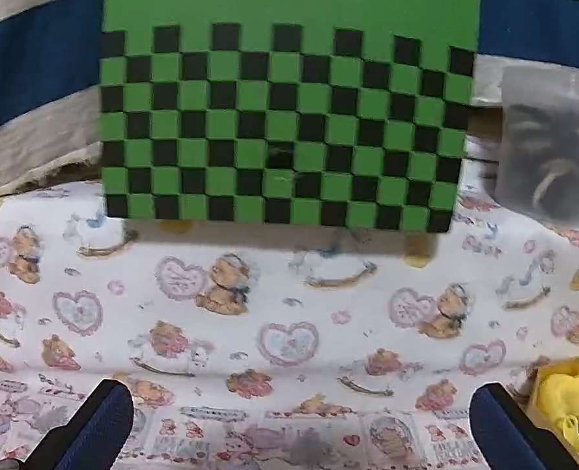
how far is point (317, 142) from the green checkered tissue box located at (288, 94) in real life
Answer in millimetres. A rough figure will do. 25mm
Q: distance between point (364, 387) and point (417, 229) (millimetres)? A rough figure will do. 116mm
Depth of point (563, 280) minus depth of the green checkered tissue box located at (288, 94) (millimetres)? A rough figure will do. 59mm
What's the camera depth reading for point (113, 372) (millimetres)? A rough figure will do. 239mm
Let me know the depth of point (289, 258). Answer in millimetres. A rough figure will do. 215mm
